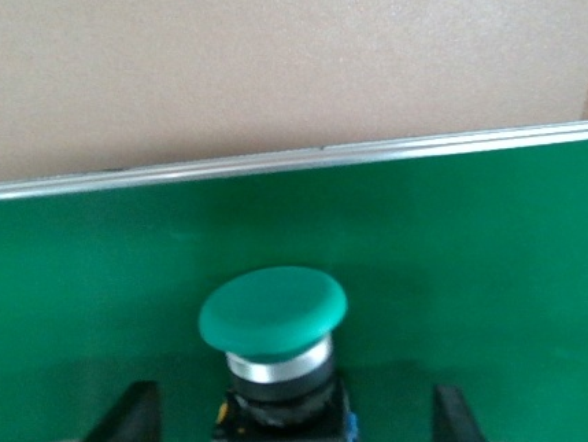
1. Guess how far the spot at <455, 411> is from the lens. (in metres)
0.131
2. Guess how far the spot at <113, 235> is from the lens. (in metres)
0.159
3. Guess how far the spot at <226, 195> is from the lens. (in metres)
0.153
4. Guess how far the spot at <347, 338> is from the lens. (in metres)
0.161
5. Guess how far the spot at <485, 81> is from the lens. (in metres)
0.203
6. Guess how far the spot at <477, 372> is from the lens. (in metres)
0.160
